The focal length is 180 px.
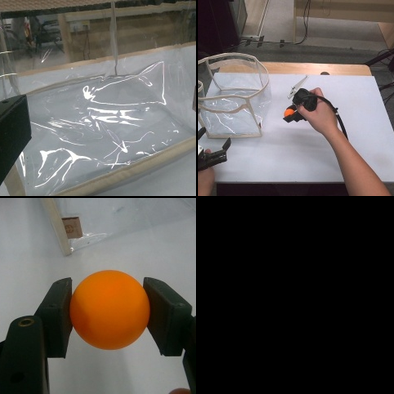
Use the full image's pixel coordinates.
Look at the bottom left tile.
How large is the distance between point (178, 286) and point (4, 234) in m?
0.25

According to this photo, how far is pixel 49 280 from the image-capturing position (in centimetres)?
22.6

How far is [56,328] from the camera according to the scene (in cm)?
7.8

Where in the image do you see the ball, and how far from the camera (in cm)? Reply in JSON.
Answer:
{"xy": [109, 315], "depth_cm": 8.5}

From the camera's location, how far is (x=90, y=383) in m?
0.19

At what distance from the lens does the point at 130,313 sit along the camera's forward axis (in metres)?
0.09

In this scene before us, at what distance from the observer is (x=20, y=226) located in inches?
10.08

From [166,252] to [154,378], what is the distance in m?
0.14

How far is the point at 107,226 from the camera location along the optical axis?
9.38 inches

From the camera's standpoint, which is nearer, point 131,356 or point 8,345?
point 8,345

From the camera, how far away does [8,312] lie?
0.22m

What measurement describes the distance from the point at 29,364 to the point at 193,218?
253mm

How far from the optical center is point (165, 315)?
80mm

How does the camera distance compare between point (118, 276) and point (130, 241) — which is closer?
point (118, 276)

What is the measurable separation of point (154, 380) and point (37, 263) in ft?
0.65

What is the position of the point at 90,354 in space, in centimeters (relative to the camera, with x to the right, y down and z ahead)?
(-0.9, 6.4, 19.6)

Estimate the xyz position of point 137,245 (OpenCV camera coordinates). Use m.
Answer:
(0.050, -0.063, 0.225)

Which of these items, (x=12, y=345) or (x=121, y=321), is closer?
(x=12, y=345)
